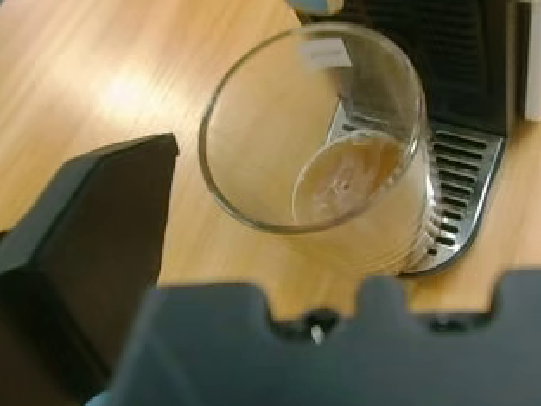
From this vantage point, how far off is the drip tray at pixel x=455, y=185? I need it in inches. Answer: 8.3 in
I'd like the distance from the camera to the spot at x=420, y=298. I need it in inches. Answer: 8.8 in
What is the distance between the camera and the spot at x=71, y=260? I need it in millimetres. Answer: 86 mm
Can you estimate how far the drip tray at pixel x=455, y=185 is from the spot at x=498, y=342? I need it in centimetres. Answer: 17.6 cm
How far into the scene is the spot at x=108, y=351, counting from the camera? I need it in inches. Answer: 3.6 in
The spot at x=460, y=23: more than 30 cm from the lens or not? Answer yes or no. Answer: no
